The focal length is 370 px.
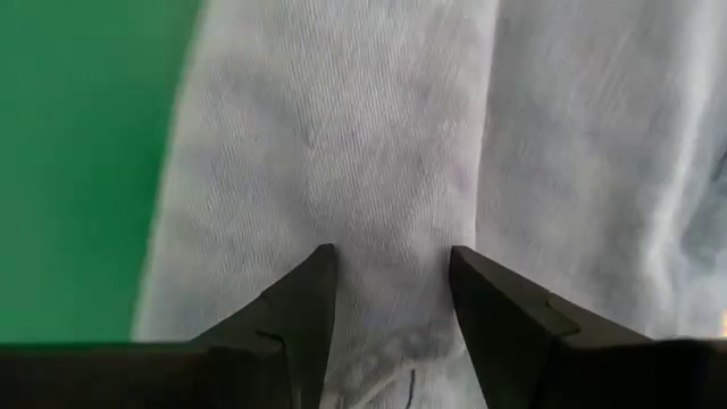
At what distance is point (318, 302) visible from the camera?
3.06 inches

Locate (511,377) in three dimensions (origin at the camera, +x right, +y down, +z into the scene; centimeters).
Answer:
(3.1, 3.6, 7.7)

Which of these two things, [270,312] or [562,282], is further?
[562,282]

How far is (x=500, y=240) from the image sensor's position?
125 millimetres

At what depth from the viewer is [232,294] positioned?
0.104 meters

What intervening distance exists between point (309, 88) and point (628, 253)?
0.120 metres

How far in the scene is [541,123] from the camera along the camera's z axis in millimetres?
122

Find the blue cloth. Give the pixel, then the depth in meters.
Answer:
(340,148), 0.104 meters

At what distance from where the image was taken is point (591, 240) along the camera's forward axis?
12.7 centimetres

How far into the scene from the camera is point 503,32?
0.119 m

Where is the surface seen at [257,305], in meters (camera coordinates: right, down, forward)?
(-0.020, 0.019, 0.069)

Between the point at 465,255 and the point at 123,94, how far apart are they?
10.4cm

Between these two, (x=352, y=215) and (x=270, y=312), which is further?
(x=352, y=215)

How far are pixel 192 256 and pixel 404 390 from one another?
0.247ft

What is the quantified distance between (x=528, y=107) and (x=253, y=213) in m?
0.094

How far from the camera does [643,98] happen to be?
122mm

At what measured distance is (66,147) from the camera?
98mm

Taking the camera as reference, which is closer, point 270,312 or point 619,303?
point 270,312
